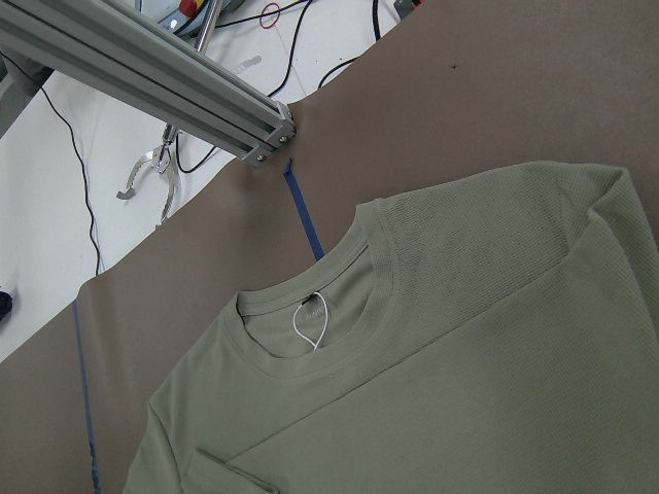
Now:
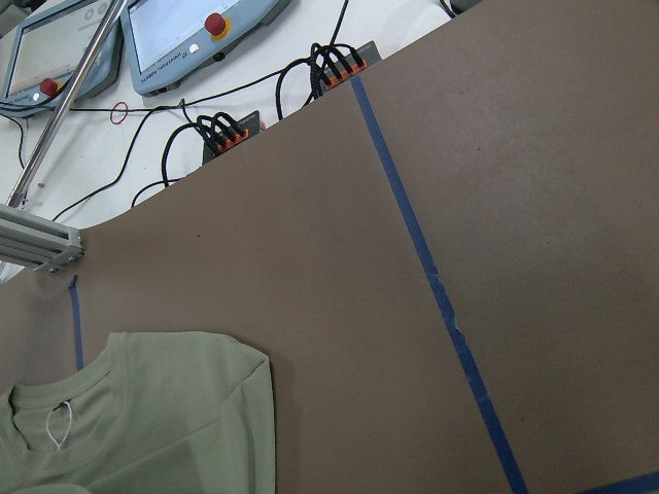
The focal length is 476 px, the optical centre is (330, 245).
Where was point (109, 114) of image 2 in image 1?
[258, 21]
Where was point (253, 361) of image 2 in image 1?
[603, 179]
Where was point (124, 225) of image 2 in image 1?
[341, 88]
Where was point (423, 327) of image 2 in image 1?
out of view
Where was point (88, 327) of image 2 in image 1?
[319, 210]
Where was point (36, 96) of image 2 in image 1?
[174, 23]
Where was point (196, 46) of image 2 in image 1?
out of view
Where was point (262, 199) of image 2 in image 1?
out of view
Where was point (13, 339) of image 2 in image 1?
[223, 247]
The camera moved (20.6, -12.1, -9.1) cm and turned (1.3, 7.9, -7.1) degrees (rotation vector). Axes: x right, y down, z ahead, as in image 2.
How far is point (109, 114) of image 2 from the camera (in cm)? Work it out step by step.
Match in image 1: (258, 21)
Lens distortion: small
Without the rotation = (258, 21) rotated by (-1.3, -7.9, 7.1) degrees = (219, 17)
Disparity in x = 219 - 109 = 110 px
Pixels from centre = 219 - 330 = -111 px
Depth = (focal length * move right - pixels from centre * move ahead) / disparity = (476 * 20.6 - (-111) * (-9.1)) / 110 = (9805.6 - 1010.1) / 110 = 8795.5 / 110 = 80.0 cm
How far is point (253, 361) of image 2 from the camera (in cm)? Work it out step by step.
Match in image 1: (603, 179)
Lens distortion: small
Without the rotation = (603, 179) rotated by (-1.3, -7.9, 7.1) degrees = (526, 222)
Disparity in x = 526 - 253 = 273 px
Pixels from centre = 526 - 330 = 196 px
Depth = (focal length * move right - pixels from centre * move ahead) / disparity = (476 * 20.6 - 196 * (-9.1)) / 273 = (9805.6 - (-1783.6)) / 273 = 11589.2 / 273 = 42.5 cm
